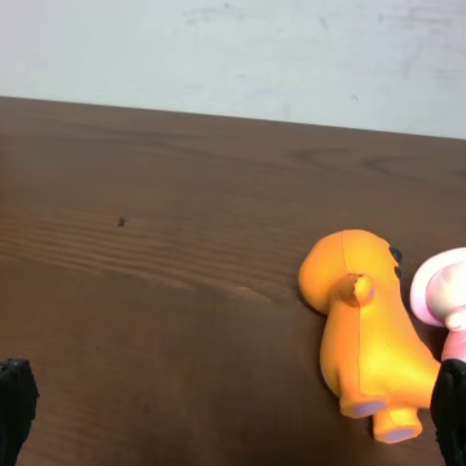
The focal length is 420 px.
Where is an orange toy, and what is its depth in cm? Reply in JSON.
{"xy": [381, 366], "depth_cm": 22.3}
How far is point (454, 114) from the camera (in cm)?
54.8
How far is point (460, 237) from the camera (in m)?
0.394
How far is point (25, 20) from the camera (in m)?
0.595
